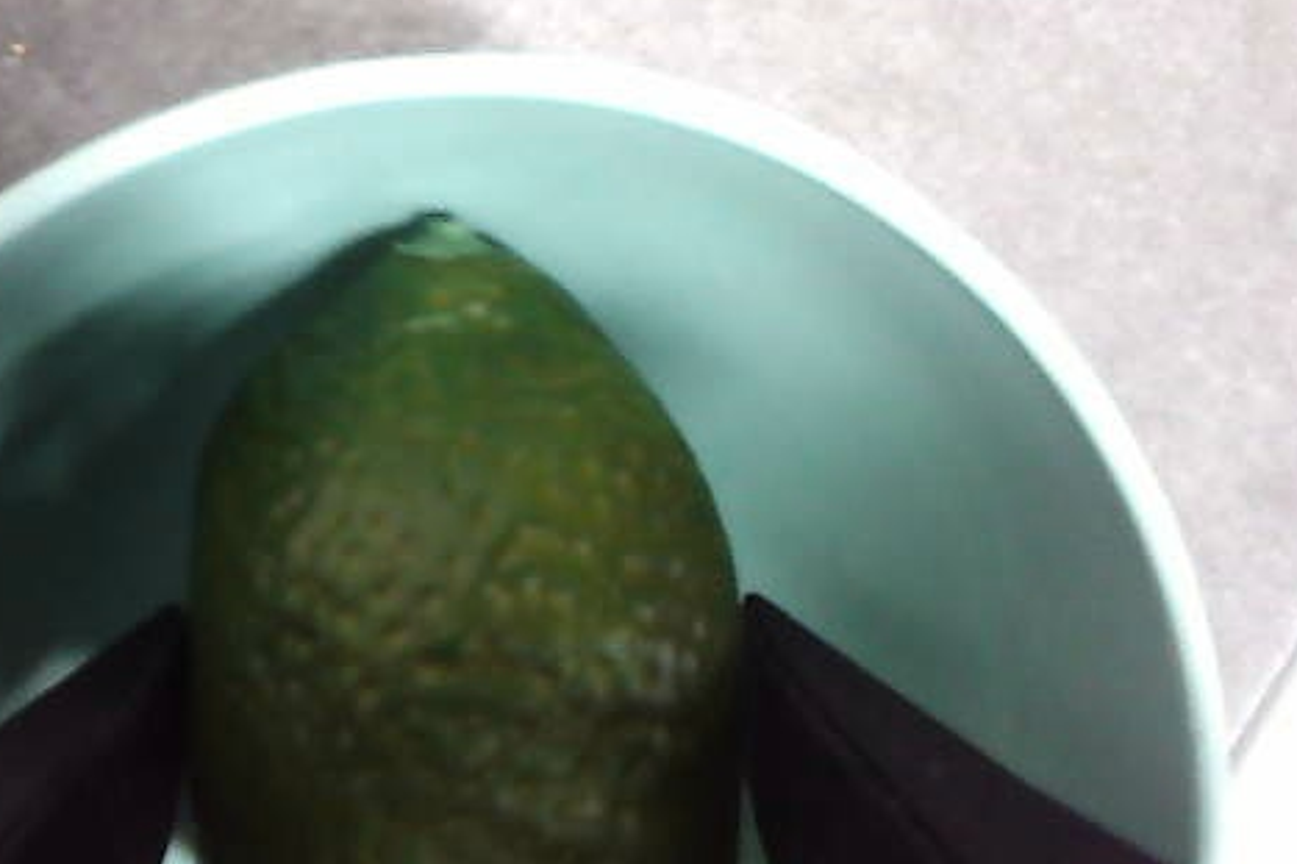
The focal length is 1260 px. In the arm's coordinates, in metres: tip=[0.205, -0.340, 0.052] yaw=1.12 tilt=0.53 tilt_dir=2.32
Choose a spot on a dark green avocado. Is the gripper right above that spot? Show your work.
Dark green avocado: pixel (462, 615)
Where the gripper would land: (478, 638)
Offset right in the picture ~ -0.008 m
Offset up in the picture ~ 0.005 m
Picture right, in the arm's axes = (cos(yaw), sin(yaw)) = (cos(1.12), sin(1.12)) = (0.436, 0.900)
Picture up, in the arm's axes = (-sin(yaw), cos(yaw)) = (-0.900, 0.436)
Move = offset right * picture right + offset up * picture up = -0.008 * (0.436, 0.900) + 0.005 * (-0.900, 0.436) = (-0.008, -0.005) m
Goal = tip + move = (0.205, -0.340) + (-0.008, -0.005) = (0.197, -0.345) m
Distance to move = sqrt((-0.008)**2 + (-0.005)**2) = 0.009 m
Lined up (within 0.02 m)? 0.009 < 0.02, so yes
